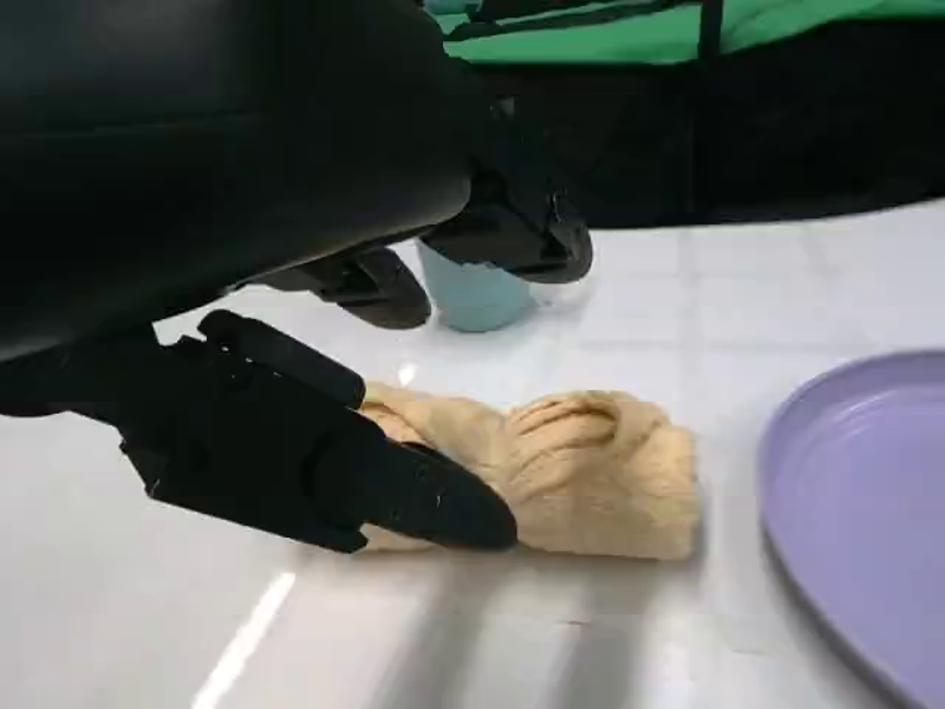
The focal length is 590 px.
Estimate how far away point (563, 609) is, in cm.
22.4
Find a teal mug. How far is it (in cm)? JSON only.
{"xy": [473, 296], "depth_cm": 38.8}
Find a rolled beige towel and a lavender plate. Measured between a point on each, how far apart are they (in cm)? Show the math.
Rolled beige towel: pixel (591, 470), depth ≈ 22.1 cm
Lavender plate: pixel (871, 517), depth ≈ 22.5 cm
Offset in the image plane ≈ 11.3 cm
Depth offset = 22.5 - 22.1 = 0.4 cm
Straight-line distance = sqrt(offset in the image plane^2 + depth offset^2) = sqrt(11.3^2 + 0.4^2) = 11.3 cm
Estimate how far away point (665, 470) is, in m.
0.213
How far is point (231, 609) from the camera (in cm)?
25.1
